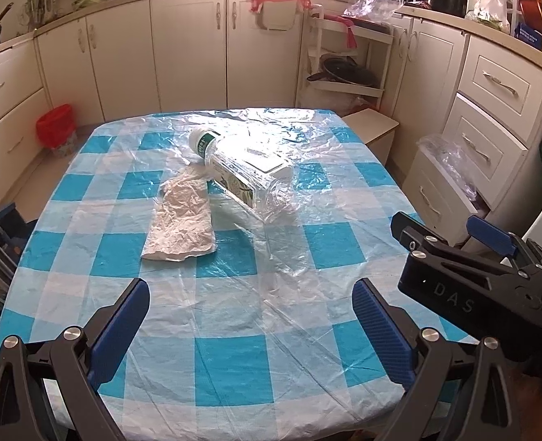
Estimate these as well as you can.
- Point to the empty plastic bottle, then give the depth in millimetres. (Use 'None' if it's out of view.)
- (243, 173), 246 mm
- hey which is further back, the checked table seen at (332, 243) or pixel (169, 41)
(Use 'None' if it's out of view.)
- pixel (169, 41)
